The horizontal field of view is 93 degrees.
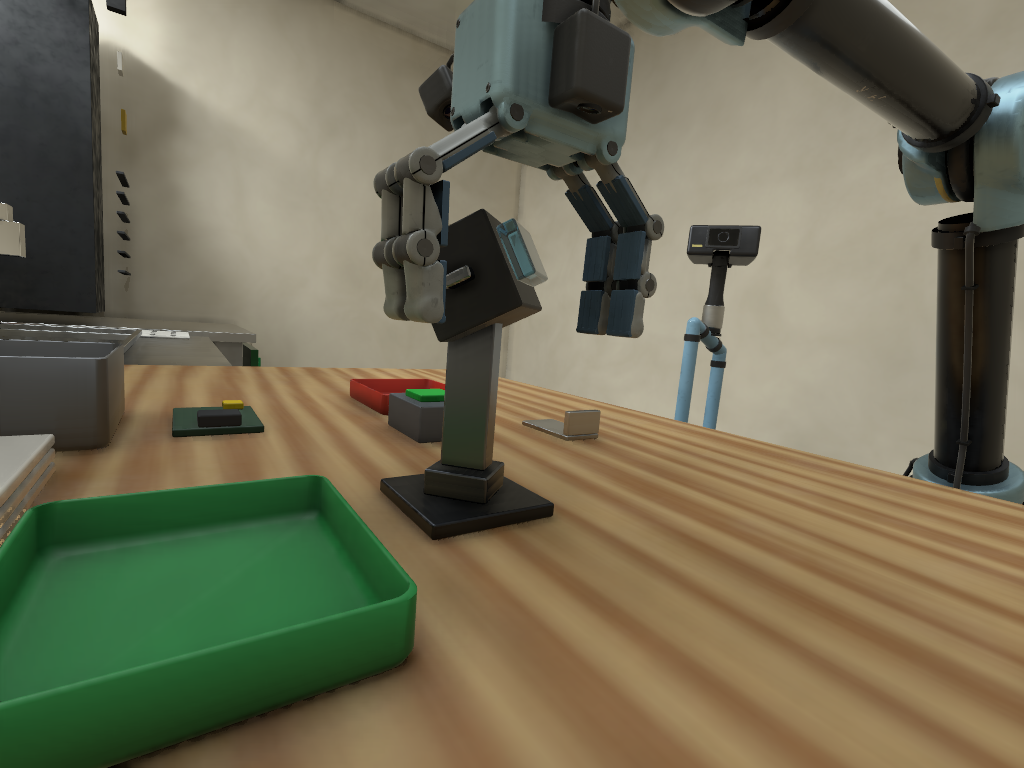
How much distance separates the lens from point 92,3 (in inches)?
87.39

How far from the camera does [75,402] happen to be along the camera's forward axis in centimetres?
38.2

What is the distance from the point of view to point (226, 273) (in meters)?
2.90

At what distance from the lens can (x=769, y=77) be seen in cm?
228.2

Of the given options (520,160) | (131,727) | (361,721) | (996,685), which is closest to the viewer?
(131,727)

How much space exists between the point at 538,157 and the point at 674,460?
13.77 inches

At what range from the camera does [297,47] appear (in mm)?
2934

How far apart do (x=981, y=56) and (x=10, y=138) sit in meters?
3.75

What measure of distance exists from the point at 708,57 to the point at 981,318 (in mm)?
2624

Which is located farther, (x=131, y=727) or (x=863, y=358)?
(x=863, y=358)

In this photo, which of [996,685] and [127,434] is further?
[127,434]

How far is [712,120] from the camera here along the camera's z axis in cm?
252.5

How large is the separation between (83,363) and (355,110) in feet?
11.03

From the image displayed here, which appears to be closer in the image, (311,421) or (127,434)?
(127,434)

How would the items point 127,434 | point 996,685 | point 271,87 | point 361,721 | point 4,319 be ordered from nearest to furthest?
1. point 361,721
2. point 996,685
3. point 127,434
4. point 4,319
5. point 271,87

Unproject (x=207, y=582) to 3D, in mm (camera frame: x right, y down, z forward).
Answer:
(-135, 88, 216)

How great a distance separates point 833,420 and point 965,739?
2.25 metres

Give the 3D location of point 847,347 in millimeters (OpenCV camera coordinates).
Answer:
(1389, -151, 2021)

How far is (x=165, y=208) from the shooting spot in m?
2.69

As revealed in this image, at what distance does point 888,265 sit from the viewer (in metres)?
1.90

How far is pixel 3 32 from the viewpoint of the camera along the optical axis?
200.0 centimetres

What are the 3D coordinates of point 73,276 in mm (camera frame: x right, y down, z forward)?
(-1999, -490, 2225)

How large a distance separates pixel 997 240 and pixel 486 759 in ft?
2.25
